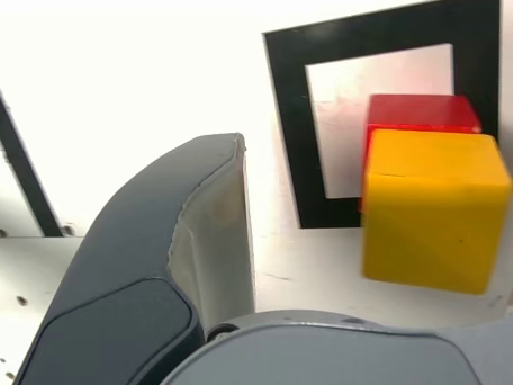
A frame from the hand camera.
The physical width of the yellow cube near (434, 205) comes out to 3.9 cm.
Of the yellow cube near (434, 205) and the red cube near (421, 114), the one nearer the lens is the yellow cube.
